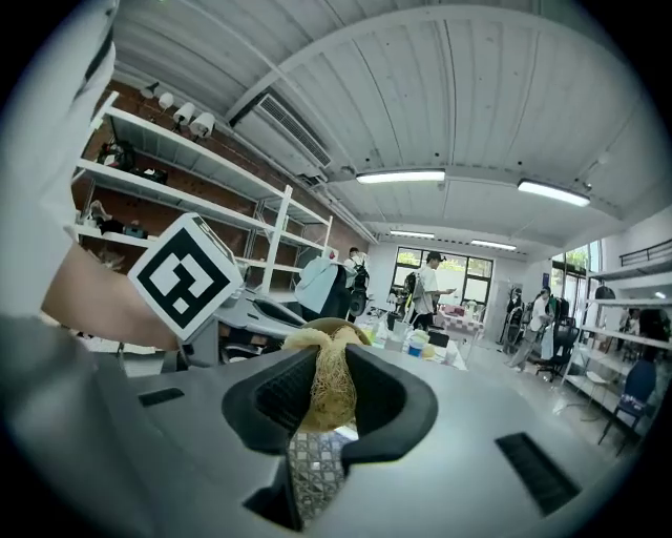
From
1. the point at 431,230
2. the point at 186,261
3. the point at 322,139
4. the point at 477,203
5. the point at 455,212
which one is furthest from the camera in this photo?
the point at 431,230

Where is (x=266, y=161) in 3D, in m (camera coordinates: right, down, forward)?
(-1.044, -1.600, 2.068)

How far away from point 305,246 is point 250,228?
3.530ft

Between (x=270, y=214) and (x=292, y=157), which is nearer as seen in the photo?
(x=292, y=157)

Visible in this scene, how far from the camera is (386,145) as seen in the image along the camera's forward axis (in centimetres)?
181.2

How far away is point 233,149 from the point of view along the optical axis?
1628 millimetres

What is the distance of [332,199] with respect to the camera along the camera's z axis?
9.967 feet

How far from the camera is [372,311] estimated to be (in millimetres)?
5022

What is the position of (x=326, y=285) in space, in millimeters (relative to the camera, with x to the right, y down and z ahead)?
(-56, 135, 1071)

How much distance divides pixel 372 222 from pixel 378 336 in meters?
3.89

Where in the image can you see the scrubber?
(323, 384)

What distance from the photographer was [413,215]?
3.72 m

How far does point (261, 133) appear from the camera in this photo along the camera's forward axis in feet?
5.08

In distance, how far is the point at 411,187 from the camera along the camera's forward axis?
2619 mm

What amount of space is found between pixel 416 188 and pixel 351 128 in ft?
5.42

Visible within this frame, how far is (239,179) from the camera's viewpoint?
4.690ft

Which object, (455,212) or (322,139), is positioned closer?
(322,139)

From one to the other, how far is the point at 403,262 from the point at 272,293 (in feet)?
14.47
